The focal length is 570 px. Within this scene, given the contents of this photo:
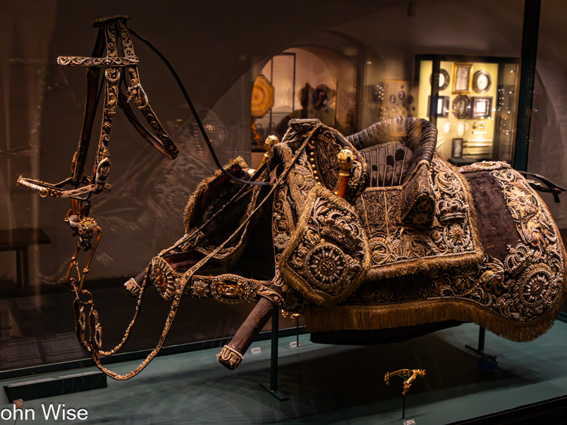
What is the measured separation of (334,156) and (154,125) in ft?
2.51

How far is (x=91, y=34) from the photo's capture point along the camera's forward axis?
114 inches

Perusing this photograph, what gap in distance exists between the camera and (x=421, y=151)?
2.65 m

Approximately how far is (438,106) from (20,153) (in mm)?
2445

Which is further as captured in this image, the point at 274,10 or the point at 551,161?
the point at 551,161

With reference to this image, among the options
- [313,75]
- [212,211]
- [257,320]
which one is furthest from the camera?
[313,75]

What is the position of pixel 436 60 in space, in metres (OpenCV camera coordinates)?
(0.96, -0.95, 3.56)

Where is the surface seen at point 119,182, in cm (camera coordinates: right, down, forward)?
(-88, -16, 312)

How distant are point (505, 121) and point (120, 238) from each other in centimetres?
265

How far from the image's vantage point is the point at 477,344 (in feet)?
11.1

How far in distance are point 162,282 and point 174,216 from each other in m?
0.83

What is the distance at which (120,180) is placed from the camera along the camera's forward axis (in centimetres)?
312

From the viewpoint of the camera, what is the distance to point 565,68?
3.82 m

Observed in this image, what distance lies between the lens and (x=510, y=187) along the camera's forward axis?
2818 millimetres

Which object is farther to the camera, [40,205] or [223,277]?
[40,205]

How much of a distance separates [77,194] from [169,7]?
139cm

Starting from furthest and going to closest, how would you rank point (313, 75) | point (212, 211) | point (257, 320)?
point (313, 75) > point (212, 211) > point (257, 320)

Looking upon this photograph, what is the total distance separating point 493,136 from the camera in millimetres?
3871

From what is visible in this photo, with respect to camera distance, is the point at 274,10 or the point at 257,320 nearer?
the point at 257,320

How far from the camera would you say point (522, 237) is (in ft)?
8.73

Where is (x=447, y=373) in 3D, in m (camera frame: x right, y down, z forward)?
(0.87, 0.85, 3.00)

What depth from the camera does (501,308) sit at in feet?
8.51

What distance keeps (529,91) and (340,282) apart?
2476mm
